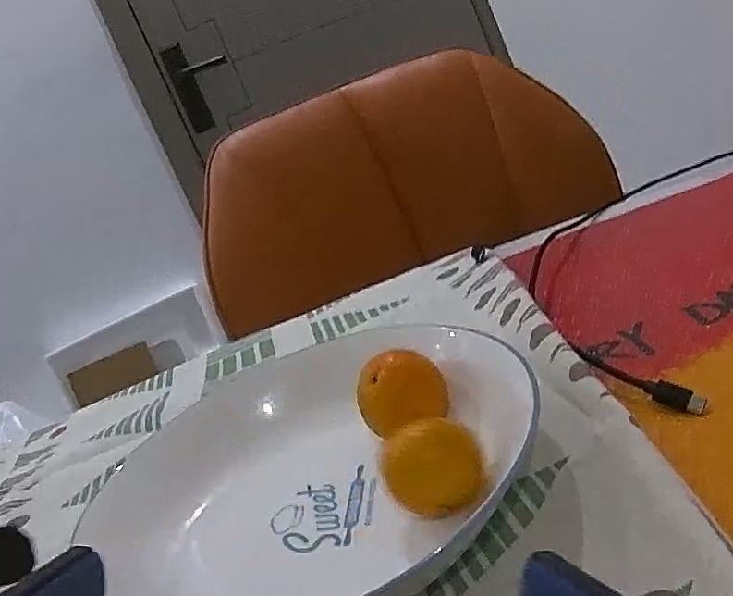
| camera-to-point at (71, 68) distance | 61.1 inches |
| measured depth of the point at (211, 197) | 29.7 inches |
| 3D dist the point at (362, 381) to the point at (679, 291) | 7.7 inches |
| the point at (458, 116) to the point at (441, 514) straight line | 24.9 inches |
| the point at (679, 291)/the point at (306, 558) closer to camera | the point at (306, 558) |
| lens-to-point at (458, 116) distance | 31.4 inches |
